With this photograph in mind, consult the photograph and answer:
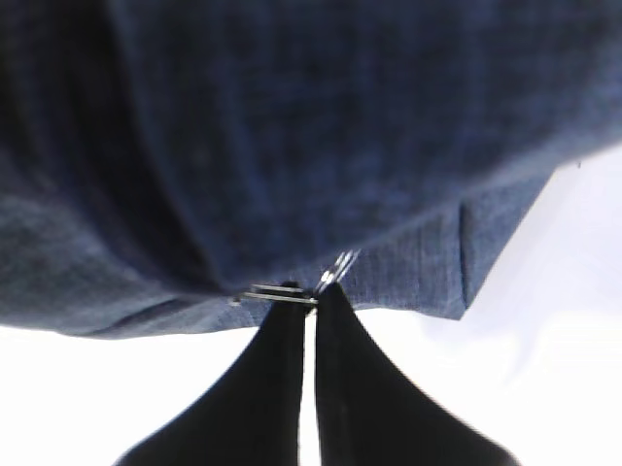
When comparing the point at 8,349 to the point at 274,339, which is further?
the point at 8,349

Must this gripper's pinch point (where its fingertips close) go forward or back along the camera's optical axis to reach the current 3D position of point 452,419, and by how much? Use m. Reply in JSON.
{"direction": "back", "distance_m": 0.055}

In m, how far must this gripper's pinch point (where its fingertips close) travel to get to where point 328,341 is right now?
0.030

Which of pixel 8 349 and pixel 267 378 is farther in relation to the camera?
pixel 8 349

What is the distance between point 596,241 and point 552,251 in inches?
0.59

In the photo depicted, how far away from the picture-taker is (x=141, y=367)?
195 millimetres

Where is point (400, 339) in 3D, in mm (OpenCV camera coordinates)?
(32, 46, 176)

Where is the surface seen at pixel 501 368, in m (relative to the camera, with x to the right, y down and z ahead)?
(0.065, 0.053, 0.167)

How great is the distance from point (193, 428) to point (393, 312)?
12.3 cm

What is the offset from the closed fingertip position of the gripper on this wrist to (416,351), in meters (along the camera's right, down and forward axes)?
(0.039, 0.024, 0.053)

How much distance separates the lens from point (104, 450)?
19.0 centimetres

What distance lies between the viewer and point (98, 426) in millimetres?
193

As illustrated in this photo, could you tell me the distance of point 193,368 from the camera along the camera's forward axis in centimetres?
19.1

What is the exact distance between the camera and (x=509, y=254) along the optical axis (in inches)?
6.87

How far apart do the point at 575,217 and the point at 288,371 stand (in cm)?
13.8

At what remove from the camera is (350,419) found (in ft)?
0.214

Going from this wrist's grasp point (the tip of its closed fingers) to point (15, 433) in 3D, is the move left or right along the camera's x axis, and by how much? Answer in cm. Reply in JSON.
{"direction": "left", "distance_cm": 12.3}

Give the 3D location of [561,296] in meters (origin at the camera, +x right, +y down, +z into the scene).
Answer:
(0.087, 0.028, 0.168)

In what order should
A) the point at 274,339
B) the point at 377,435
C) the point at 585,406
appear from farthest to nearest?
1. the point at 585,406
2. the point at 274,339
3. the point at 377,435

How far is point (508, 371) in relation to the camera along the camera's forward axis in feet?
0.544

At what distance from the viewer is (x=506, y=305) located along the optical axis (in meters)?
0.171

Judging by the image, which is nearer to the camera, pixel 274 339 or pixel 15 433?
pixel 274 339

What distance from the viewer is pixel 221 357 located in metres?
0.190

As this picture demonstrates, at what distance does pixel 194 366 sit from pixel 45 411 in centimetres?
6.8

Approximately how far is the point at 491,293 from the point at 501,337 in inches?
0.61

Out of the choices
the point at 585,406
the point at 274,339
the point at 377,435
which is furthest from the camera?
the point at 585,406
